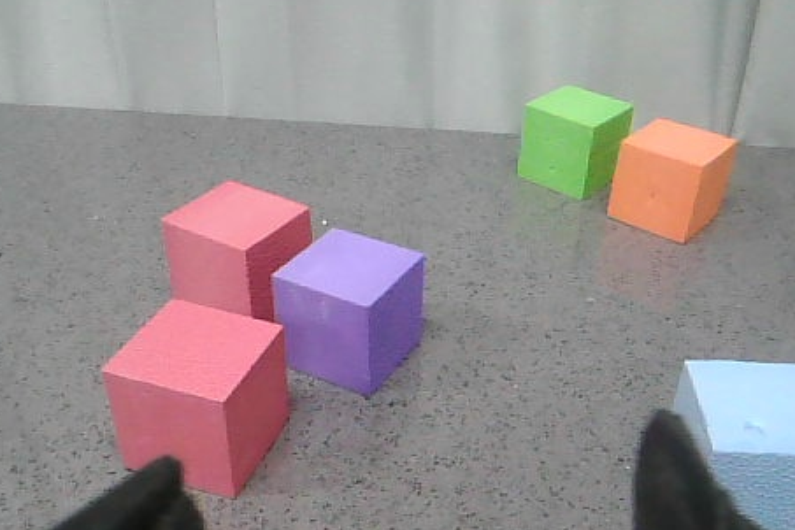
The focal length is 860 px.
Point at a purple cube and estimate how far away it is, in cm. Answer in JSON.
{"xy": [350, 292], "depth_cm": 43.7}
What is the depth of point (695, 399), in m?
0.386
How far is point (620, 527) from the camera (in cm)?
39.5
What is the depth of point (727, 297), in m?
0.555
